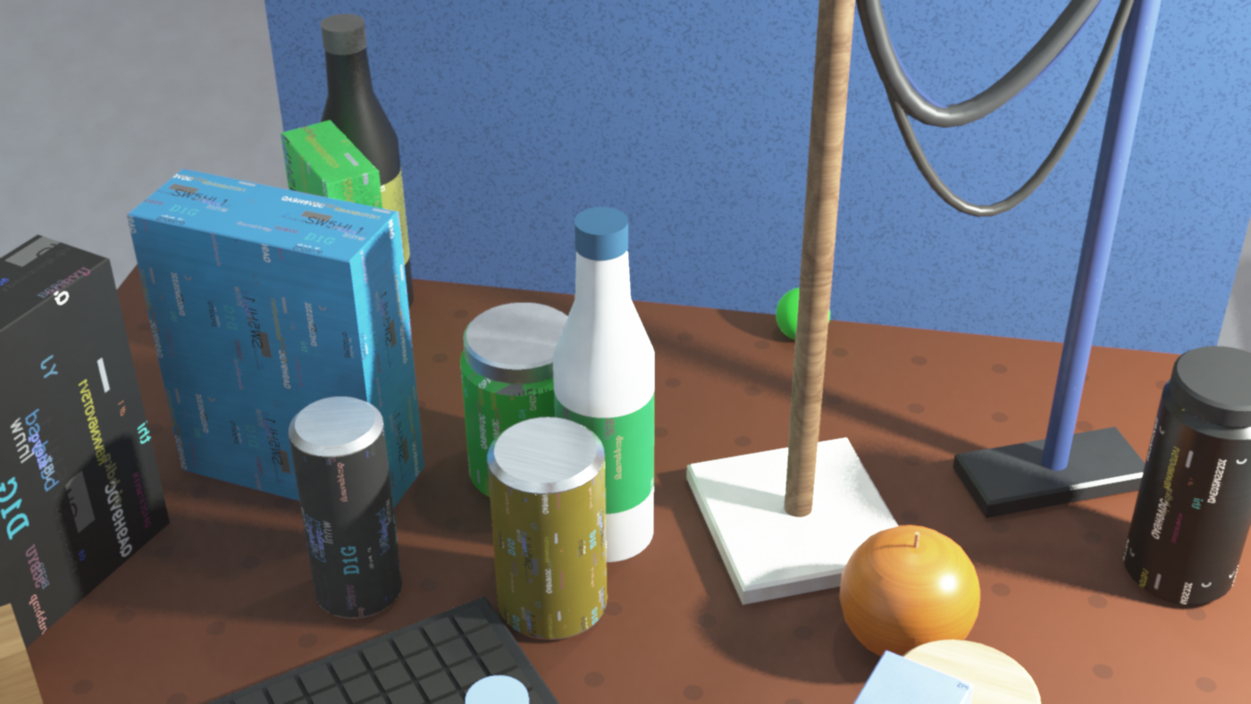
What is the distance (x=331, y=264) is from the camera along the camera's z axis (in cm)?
92.8

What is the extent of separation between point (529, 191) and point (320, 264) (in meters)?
0.675

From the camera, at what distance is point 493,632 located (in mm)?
938

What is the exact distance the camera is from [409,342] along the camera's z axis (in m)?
1.020

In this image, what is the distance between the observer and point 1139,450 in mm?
1095

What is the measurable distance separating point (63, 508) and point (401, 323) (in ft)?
0.744

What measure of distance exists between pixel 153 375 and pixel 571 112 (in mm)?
525

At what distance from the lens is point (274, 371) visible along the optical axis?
3.267ft

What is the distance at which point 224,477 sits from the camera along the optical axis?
3.515 feet

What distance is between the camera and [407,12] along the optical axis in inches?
59.15

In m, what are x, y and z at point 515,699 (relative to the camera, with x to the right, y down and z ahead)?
(-0.053, 0.166, 0.770)

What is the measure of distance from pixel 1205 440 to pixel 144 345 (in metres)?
0.748

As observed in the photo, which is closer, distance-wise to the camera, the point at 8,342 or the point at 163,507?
the point at 8,342

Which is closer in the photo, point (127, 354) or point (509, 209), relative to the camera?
point (127, 354)

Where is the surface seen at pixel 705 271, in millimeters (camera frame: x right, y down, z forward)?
(80, -81, 1610)

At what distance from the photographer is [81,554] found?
97.2 centimetres

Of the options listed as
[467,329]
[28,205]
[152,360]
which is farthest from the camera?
[28,205]
